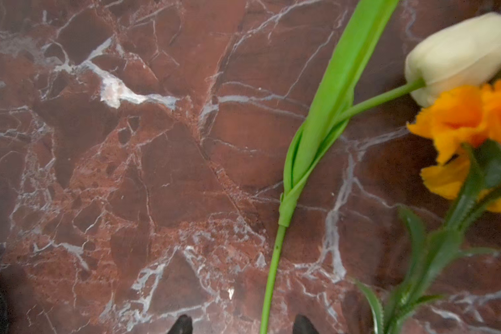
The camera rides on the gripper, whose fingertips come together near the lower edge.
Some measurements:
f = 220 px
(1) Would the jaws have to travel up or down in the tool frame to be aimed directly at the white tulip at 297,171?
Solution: up
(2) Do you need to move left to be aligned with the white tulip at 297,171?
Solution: no
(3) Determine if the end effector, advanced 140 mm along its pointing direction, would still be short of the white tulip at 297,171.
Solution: no
